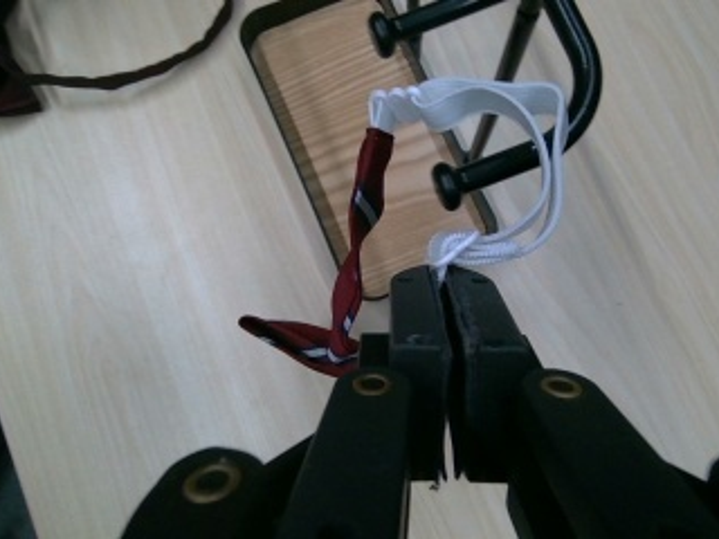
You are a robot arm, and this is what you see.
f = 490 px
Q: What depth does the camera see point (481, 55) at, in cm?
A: 33.1 cm or so.
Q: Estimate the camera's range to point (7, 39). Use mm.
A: The camera is 338 mm from point (7, 39).
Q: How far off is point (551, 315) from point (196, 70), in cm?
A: Somewhere around 28.8 cm.
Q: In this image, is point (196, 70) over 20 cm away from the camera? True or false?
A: True
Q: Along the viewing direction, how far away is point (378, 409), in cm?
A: Its depth is about 6.4 cm.
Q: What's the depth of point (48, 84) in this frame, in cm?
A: I'd say 32.5 cm.
